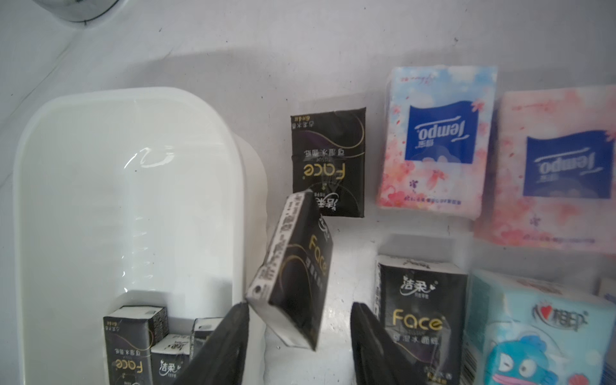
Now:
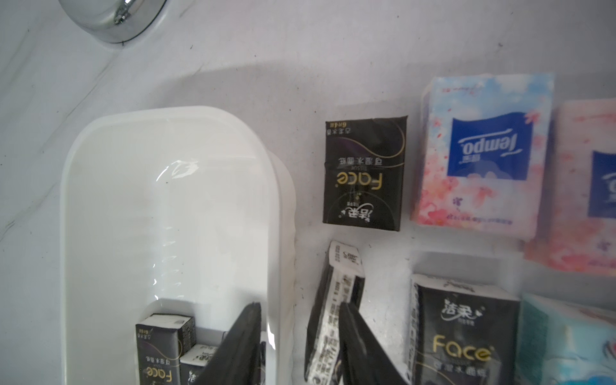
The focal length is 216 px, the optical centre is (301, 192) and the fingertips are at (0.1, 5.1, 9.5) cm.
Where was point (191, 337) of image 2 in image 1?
[163, 328]
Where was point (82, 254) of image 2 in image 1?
[40, 245]
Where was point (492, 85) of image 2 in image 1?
[445, 75]
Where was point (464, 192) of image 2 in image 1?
[419, 174]
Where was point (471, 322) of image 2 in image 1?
[426, 295]
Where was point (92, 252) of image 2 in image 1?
[52, 243]
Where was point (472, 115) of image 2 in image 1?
[427, 102]
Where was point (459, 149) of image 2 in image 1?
[415, 135]
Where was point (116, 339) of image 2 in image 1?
[82, 334]
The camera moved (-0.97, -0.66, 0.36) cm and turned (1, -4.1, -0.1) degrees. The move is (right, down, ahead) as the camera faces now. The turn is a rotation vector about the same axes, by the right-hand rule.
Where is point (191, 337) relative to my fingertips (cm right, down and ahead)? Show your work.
Match in image 1: (163, 328)
Lens distortion: small
Without the rotation = (163, 328) rotated by (-1, 4.1, 0.1) degrees = (182, 327)
Shift in y = 327 − 337 = -10 px
Pixels from centre = 327 − 192 = 135 px
Depth = (focal length × move down − pixels from centre × move ahead) / shift = (216 × (-0.66) − 135 × 0.36) / (-10) = (-142.56 − 48.6) / (-10) = -191.16 / (-10) = 19.1 cm
Right of the camera ≈ -9.6 cm
Down from the camera ≈ 12.0 cm
Offset = (right, down, depth) − fingertips = (-9.6, 12.0, 19.1) − (0.1, 5.1, 9.5) = (-9.7, 6.9, 9.6) cm
Between the fingers? no
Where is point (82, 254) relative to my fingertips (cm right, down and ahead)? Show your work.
Match in image 1: (40, 245)
Lens distortion: small
Without the rotation = (40, 245) rotated by (-1, 4.1, 0.1) degrees = (74, 244)
Shift in y = 244 − 254 = -10 px
Pixels from centre = 244 − 192 = 52 px
Depth = (focal length × move down − pixels from centre × move ahead) / shift = (216 × (-0.66) − 52 × 0.36) / (-10) = (-142.56 − 18.72) / (-10) = -161.28 / (-10) = 16.1 cm
Right of the camera ≈ -16.4 cm
Down from the camera ≈ 4.3 cm
Offset = (right, down, depth) − fingertips = (-16.4, 4.3, 16.1) − (0.1, 5.1, 9.5) = (-16.5, -0.8, 6.6) cm
Between the fingers? no
